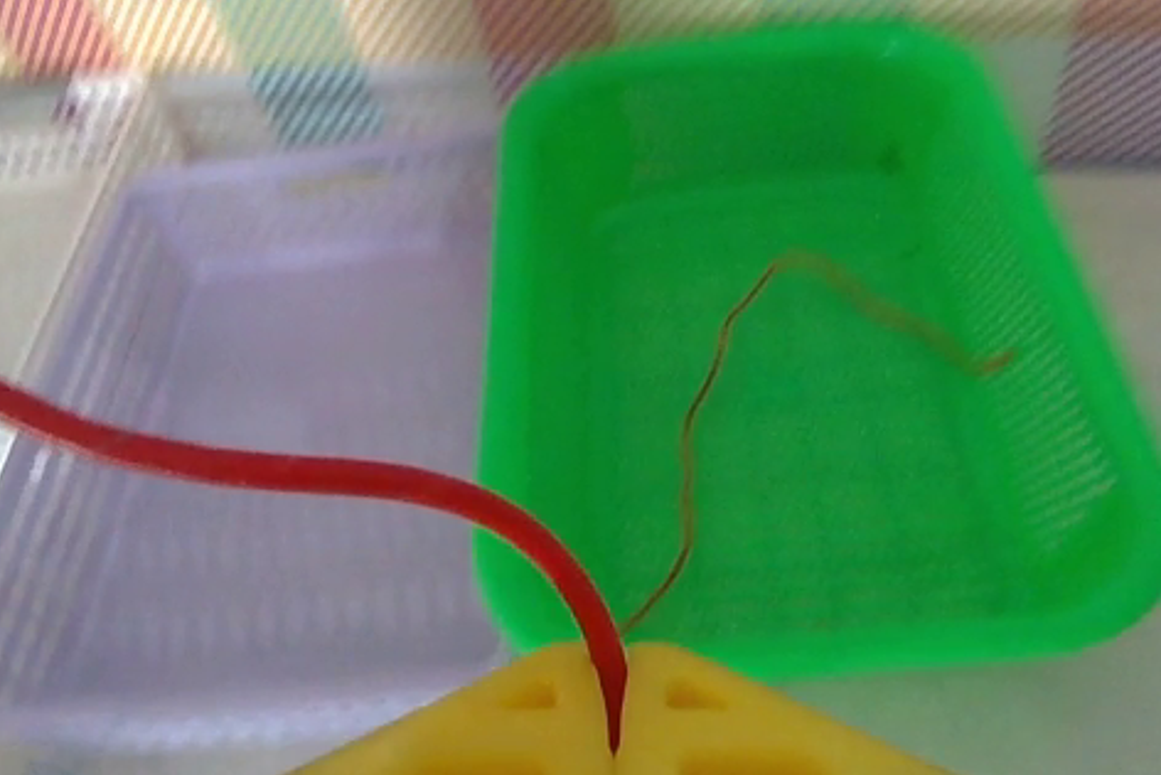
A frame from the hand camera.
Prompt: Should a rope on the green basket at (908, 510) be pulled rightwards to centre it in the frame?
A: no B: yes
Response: A

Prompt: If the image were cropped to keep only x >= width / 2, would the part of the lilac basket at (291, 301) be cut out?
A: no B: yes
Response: B

